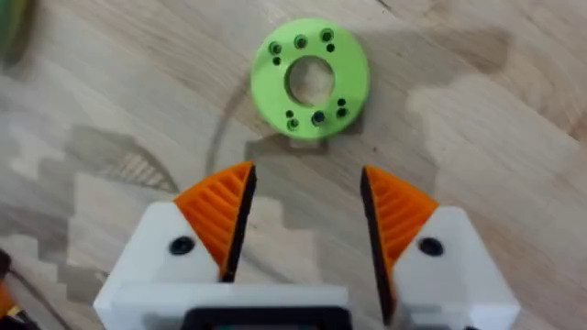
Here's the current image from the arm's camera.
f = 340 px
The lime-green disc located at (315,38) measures 8.7 cm across.
